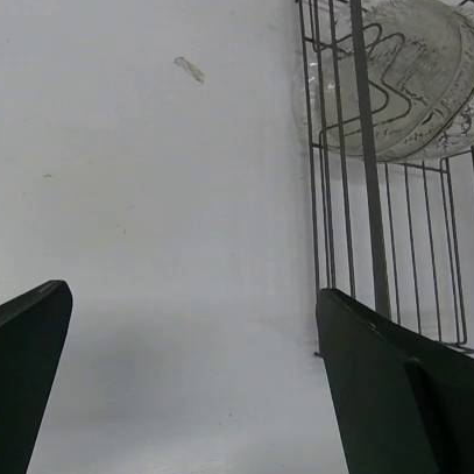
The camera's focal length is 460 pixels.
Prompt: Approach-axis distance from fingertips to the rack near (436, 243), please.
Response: 24.6 cm

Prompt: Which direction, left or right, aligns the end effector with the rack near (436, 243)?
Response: right

